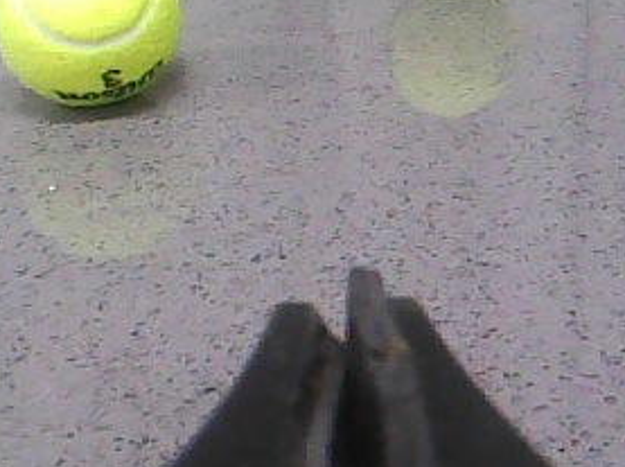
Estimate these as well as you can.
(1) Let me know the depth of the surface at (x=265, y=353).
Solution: 10.5 cm
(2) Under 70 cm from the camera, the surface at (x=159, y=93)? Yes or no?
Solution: yes
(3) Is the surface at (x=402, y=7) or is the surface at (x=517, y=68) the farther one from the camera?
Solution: the surface at (x=402, y=7)
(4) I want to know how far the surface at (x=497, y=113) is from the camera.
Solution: 39.9 cm
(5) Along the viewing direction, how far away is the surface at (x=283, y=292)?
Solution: 30.5 cm
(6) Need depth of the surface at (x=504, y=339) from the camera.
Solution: 27.8 cm
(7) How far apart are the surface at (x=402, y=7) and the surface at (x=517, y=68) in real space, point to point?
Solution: 9.8 cm
